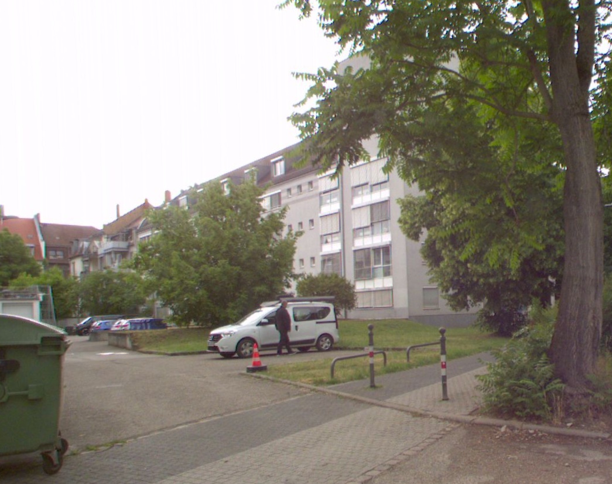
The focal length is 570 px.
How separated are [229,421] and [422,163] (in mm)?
4151

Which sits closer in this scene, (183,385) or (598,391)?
(598,391)

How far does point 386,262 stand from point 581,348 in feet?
118

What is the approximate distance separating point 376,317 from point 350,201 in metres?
9.08

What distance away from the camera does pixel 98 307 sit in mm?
77759

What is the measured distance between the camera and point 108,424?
839 centimetres

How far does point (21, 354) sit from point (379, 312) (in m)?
35.7

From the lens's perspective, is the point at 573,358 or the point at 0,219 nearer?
the point at 573,358

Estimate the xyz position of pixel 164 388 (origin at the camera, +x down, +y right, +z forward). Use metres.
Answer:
(2.75, -2.48, 11.70)

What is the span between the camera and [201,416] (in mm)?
8326

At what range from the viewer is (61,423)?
609cm

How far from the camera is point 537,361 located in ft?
21.3

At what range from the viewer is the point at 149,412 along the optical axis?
9079 millimetres

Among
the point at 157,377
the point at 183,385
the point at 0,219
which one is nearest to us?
the point at 183,385

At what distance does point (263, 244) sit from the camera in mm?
30423

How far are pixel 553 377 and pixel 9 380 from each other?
17.7 feet

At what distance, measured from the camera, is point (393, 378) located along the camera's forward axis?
10544 mm

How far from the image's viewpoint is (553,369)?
6115 mm

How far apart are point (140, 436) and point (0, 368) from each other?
214cm

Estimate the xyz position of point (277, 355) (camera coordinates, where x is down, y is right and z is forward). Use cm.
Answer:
(356, -73, 1891)

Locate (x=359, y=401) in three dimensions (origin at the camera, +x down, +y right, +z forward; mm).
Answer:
(2381, 835, 8648)

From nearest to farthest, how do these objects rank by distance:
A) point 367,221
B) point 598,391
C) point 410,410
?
point 598,391
point 410,410
point 367,221

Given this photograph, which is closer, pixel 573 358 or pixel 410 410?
pixel 573 358
